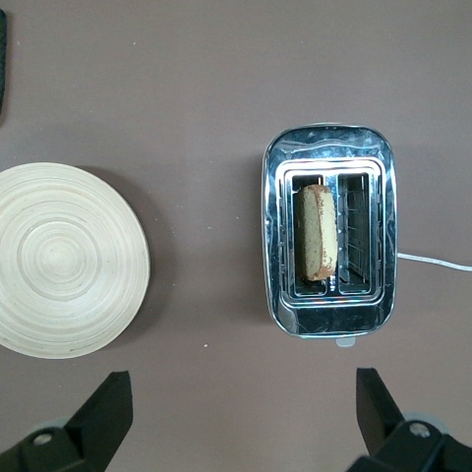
> the depth at the toaster? Round it. Write numbers in words.
Forty-four centimetres
> the depth at the toast? Round it. Write numbers in words.
Forty-one centimetres
> Q: in the tool frame, how should the end effector translate to align with the toast? Round it. Write numbers in words.
Six centimetres to the right, four centimetres up
> The toaster: left or right of the hand?
Right
